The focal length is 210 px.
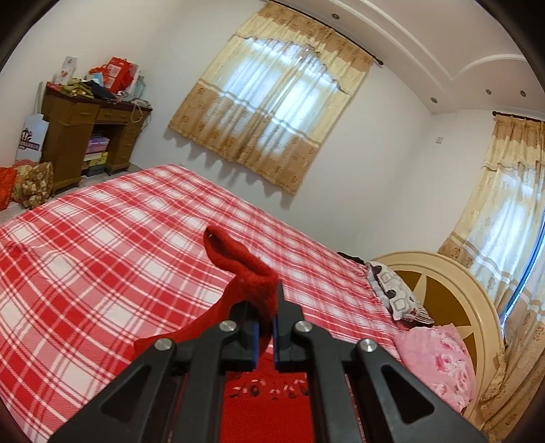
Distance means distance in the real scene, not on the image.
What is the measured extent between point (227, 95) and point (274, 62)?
59.0 centimetres

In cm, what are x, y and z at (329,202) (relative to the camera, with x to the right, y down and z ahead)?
(67.6, -31.6, 213.1)

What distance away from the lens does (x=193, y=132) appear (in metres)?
1.783

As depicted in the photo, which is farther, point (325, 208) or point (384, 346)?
point (325, 208)

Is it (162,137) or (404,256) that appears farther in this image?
(162,137)

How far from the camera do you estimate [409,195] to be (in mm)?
1737

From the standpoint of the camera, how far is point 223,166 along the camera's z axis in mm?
1980

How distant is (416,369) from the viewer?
0.558 metres

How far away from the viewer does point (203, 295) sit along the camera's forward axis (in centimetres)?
45.9

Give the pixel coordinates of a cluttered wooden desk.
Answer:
(92, 130)

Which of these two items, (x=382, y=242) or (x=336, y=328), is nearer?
(x=336, y=328)

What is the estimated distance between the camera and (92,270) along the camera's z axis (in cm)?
30.3

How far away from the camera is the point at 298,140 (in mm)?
1859

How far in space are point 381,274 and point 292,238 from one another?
70.0cm

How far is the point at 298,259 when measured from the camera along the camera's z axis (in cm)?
97.3

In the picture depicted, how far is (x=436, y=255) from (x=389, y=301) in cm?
58.8

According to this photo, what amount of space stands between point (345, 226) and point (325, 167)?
2.277 ft

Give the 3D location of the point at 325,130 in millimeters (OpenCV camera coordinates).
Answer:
(590, -1004, 1810)
